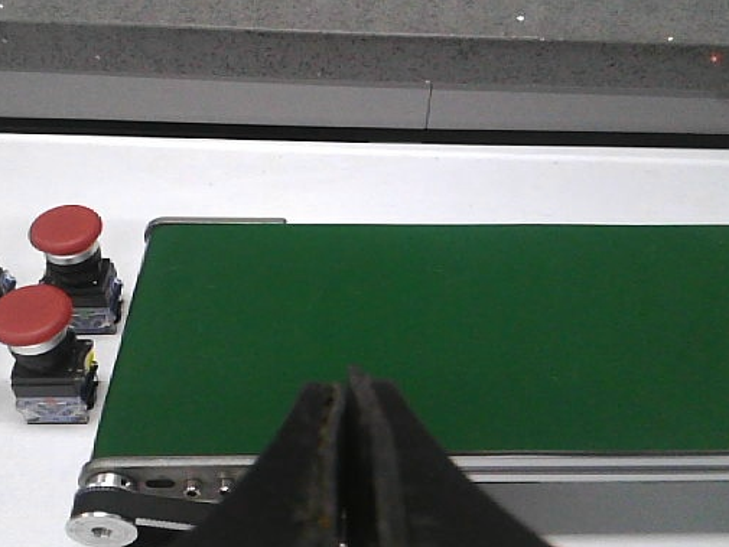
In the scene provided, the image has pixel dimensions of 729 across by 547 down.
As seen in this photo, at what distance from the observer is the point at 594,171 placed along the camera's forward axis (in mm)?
574

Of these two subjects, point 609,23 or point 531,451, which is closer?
point 531,451

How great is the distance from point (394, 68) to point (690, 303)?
28.2 centimetres

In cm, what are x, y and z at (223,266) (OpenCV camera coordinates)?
(-7.6, -0.4, 37.8)

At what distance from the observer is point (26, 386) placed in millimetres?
354

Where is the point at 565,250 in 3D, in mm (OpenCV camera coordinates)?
(112, -13, 401)

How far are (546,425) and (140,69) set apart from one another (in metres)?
0.404

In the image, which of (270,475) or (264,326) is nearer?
(270,475)

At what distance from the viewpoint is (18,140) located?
0.562 meters

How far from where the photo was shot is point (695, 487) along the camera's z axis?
1.062ft

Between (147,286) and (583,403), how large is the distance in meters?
0.221

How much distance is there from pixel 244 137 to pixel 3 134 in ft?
0.632

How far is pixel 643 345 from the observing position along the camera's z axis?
1.154ft

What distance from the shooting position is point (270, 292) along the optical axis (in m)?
0.366

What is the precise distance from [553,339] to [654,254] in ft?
0.312

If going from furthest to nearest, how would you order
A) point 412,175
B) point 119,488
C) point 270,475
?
point 412,175, point 119,488, point 270,475

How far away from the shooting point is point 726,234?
16.41 inches

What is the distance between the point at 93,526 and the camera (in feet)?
0.903

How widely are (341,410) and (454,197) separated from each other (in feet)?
1.464

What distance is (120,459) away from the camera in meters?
0.290

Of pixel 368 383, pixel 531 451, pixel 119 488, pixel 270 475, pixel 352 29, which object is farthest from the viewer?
pixel 352 29

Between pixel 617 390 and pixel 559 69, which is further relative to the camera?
pixel 559 69

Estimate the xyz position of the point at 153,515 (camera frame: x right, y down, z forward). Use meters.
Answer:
(-0.083, 0.095, 0.278)
